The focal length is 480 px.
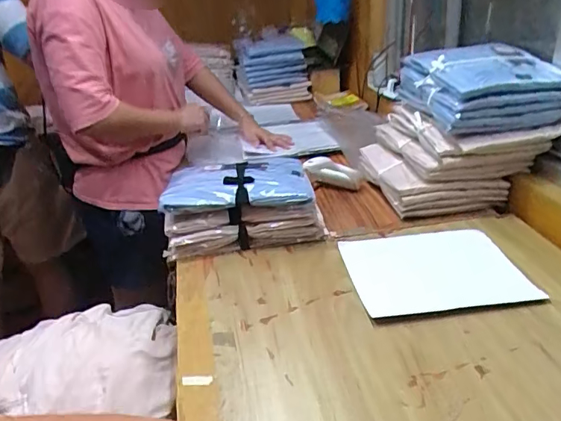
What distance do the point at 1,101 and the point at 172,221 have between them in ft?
2.75

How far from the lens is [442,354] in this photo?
0.58 m

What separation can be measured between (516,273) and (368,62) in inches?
44.05

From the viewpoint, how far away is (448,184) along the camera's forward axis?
0.87 metres

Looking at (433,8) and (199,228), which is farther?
(433,8)

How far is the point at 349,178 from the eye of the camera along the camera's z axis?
103.3 cm

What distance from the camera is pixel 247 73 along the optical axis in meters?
1.69

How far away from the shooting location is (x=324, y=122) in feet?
4.39

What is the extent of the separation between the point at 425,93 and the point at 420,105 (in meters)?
0.03

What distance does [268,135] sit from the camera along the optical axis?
1256 mm

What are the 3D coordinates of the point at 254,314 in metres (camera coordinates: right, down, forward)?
(-0.036, 0.144, 0.661)

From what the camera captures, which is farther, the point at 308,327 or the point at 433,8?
the point at 433,8

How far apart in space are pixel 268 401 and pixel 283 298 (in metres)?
0.18

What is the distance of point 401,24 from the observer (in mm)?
1456

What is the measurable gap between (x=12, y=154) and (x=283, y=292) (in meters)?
1.00

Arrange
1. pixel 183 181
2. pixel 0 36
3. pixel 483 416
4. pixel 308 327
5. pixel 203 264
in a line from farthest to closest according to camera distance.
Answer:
pixel 0 36 > pixel 183 181 > pixel 203 264 > pixel 308 327 > pixel 483 416

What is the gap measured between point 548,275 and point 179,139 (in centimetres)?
88.3

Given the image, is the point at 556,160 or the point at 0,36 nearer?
the point at 556,160

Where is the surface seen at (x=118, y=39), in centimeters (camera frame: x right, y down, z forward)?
(-33.9, -35.8, 100.8)

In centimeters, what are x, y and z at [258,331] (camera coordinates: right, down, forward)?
(-2.9, 15.9, 62.9)

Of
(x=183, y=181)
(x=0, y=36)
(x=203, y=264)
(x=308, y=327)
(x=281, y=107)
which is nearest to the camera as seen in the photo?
(x=308, y=327)

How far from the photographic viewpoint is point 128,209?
43.69 inches

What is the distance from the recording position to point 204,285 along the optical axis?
0.72 meters
